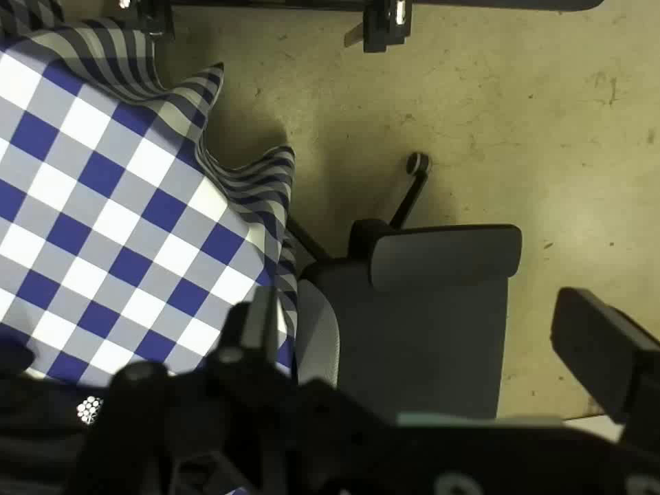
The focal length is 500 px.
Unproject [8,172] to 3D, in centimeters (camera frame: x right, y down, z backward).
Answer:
(-36.4, -8.5, -56.5)

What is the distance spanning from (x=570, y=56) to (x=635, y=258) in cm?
64.7

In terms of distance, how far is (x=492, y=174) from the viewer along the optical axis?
1377 mm

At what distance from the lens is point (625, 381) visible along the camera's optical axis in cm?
12.8

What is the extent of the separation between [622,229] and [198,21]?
128.8cm

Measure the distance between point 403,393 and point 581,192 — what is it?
2.681ft

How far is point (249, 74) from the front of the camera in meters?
1.22

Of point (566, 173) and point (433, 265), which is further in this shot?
point (566, 173)

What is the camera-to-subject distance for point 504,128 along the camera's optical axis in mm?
1333

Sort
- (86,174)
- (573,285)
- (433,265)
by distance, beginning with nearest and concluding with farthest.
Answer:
(86,174)
(433,265)
(573,285)

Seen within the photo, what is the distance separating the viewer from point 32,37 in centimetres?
56.3

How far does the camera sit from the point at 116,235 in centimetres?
60.4

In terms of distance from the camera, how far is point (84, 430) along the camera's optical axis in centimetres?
65.6

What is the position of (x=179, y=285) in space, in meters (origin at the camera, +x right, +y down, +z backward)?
(-0.190, 0.048, -0.634)

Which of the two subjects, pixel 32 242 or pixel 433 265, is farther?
pixel 433 265

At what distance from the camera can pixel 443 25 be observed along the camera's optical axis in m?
1.22

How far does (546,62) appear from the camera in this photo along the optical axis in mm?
1283

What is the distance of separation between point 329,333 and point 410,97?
78.9cm

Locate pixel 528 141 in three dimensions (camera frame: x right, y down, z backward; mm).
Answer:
(526, -282, -1354)

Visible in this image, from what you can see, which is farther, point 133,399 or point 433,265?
point 433,265

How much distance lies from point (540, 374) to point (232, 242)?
1.38 m

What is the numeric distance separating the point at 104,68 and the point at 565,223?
126.9cm

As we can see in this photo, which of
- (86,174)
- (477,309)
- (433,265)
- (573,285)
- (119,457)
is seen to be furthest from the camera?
(573,285)
